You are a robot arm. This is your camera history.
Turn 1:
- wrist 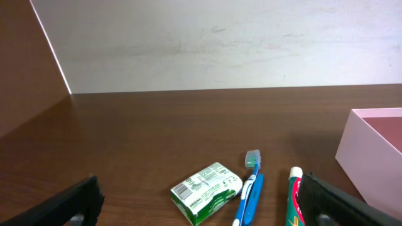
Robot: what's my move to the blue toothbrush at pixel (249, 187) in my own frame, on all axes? 6.6 cm right; 14.2 cm down; 13.4 cm forward
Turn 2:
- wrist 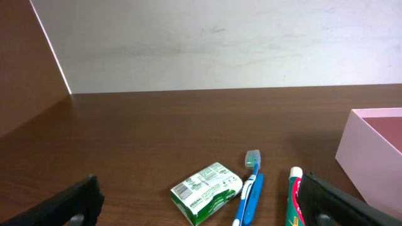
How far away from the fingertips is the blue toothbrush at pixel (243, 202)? 18.8 cm
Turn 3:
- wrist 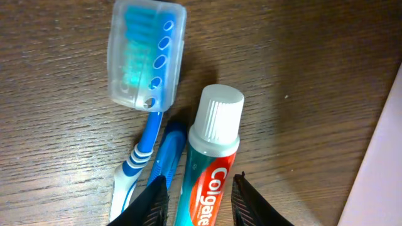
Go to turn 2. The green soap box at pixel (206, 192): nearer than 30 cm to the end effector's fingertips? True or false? true
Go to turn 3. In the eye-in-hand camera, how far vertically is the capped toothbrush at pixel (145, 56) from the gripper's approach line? 6.0 cm up
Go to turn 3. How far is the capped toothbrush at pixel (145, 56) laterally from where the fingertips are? 1.7 cm left
